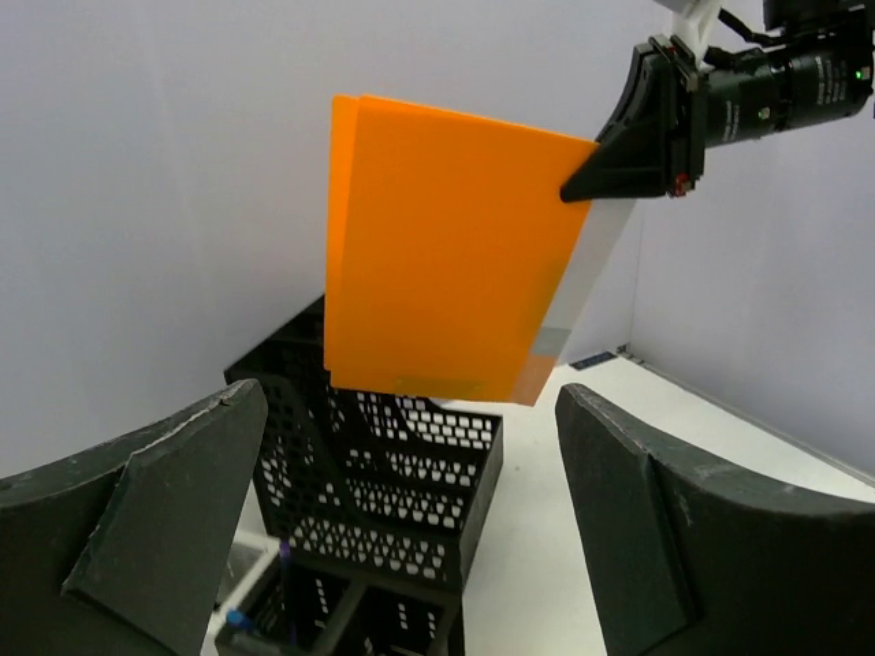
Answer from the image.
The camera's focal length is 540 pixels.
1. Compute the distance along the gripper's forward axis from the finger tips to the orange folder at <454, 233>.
27.7 cm
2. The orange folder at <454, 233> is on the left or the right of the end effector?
right
